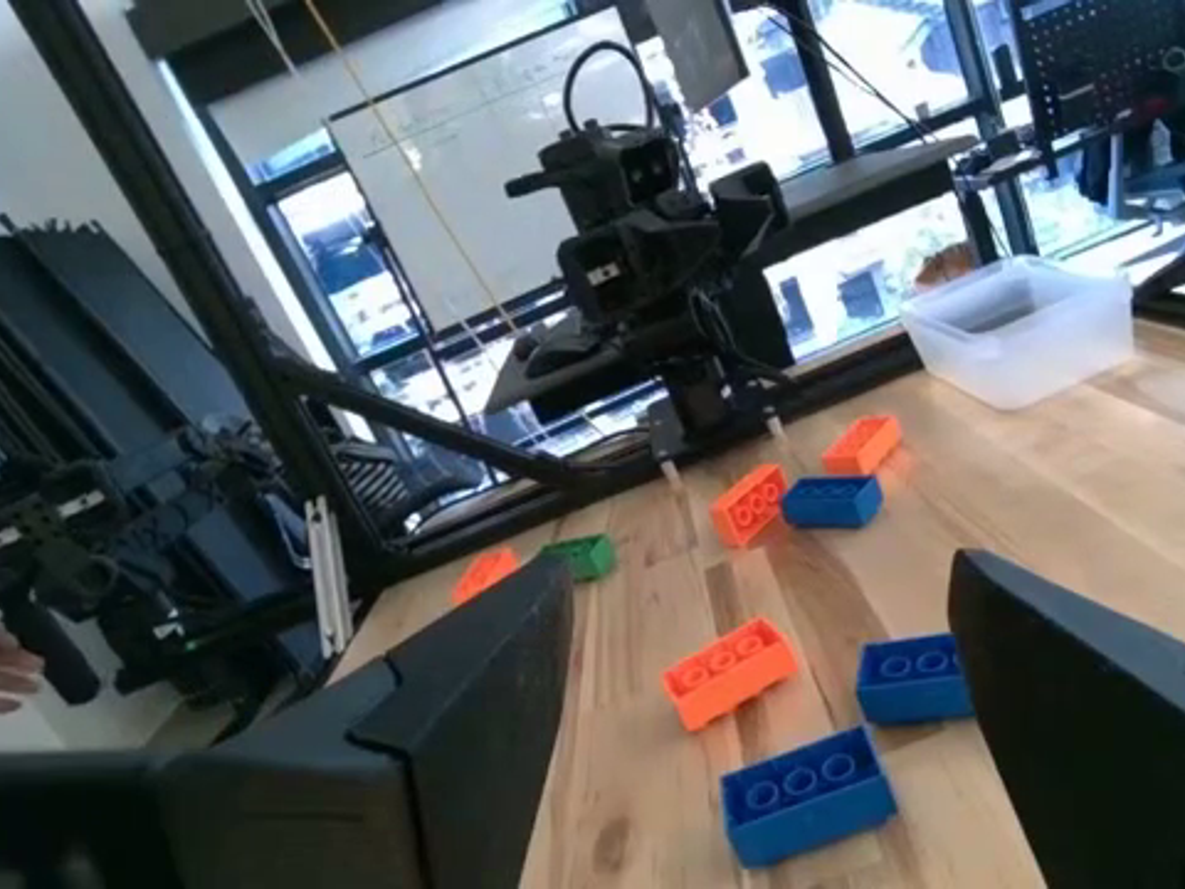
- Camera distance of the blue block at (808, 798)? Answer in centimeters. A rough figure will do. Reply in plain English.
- The distance between the lens and the blue block at (808, 798) is 31 cm.
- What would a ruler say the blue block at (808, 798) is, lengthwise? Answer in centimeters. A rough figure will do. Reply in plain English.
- The actual length of the blue block at (808, 798) is close to 6 cm.
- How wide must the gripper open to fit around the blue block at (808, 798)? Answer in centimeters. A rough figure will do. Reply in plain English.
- Side to side, the width of the blue block at (808, 798) is about 4 cm.
